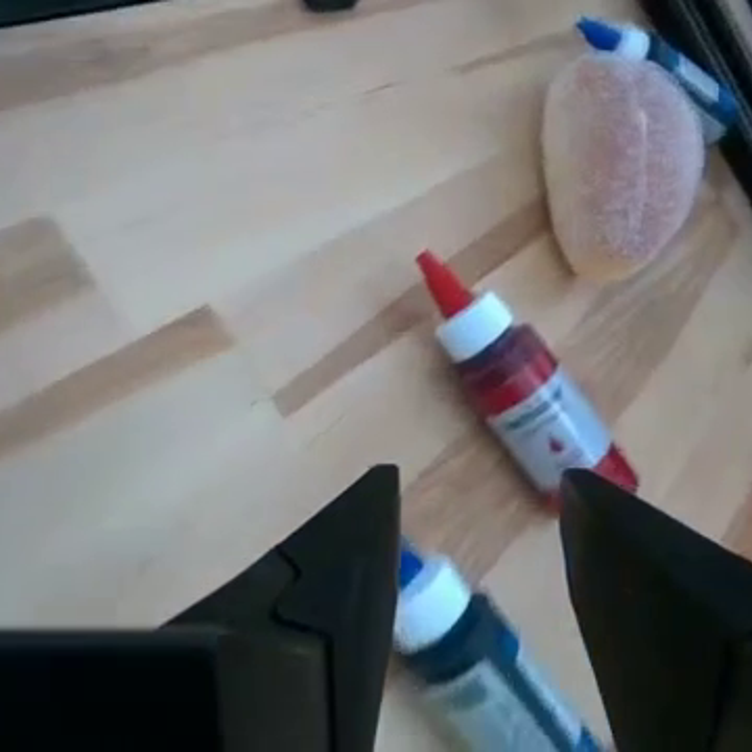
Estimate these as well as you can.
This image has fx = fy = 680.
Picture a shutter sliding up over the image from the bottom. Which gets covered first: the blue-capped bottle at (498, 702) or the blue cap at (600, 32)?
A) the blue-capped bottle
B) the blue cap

A

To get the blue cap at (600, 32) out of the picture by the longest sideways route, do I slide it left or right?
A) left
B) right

A

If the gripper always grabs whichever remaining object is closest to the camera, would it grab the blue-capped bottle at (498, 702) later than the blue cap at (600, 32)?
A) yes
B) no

B

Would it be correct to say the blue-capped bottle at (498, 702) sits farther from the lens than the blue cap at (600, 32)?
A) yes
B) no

B

